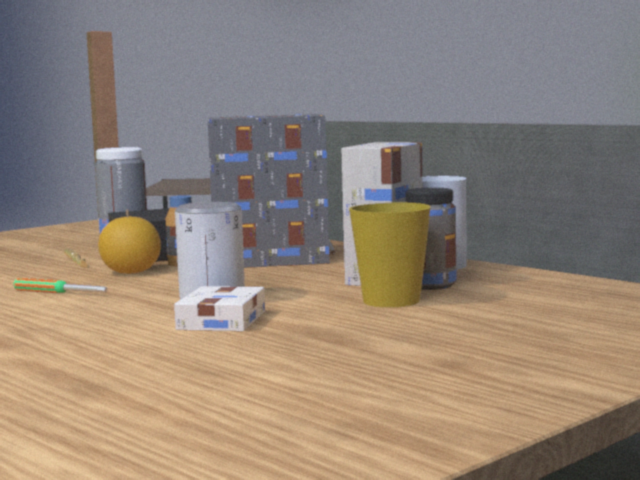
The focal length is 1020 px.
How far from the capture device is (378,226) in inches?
42.24

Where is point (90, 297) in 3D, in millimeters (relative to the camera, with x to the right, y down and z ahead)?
(-270, 68, 1196)

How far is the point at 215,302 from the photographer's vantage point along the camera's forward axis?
1018 millimetres

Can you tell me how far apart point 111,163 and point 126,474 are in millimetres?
943

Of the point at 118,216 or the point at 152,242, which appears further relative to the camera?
the point at 118,216

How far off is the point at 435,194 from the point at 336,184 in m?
0.824

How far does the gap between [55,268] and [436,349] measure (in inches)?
26.36

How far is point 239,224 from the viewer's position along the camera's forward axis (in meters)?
1.128

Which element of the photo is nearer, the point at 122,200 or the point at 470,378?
the point at 470,378

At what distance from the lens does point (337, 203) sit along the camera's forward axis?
1981mm

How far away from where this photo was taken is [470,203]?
173.3cm

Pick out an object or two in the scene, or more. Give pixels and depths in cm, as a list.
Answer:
- box (220,308): 101.0 cm
- screwdriver (52,286): 121.9 cm

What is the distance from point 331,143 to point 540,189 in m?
0.492

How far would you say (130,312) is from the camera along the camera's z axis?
1.110 meters

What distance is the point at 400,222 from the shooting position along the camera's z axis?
107.0 cm

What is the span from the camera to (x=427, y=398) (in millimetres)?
782

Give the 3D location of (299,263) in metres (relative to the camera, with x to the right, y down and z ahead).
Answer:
(-0.028, 0.032, 1.364)

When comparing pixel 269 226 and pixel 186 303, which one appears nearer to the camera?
pixel 186 303
